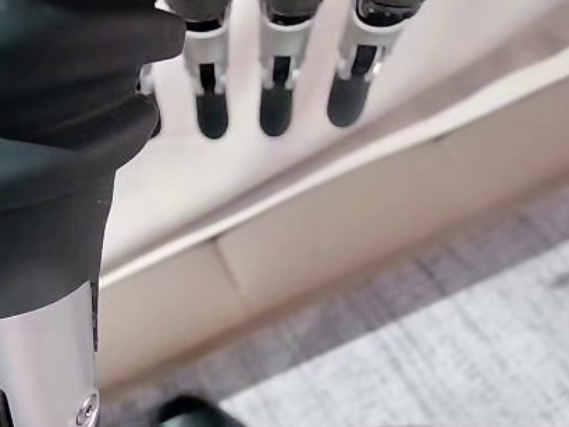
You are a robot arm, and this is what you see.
> How far back from the lens is the spot at pixel (x=203, y=411)?
55.9 cm
> Between the spot at pixel (x=459, y=210) and the spot at pixel (x=374, y=292), which is at greater depth?
the spot at pixel (x=374, y=292)
> Judging from the image, how far is the spot at pixel (x=459, y=210) from the spot at pixel (x=475, y=200)?
1.6 cm
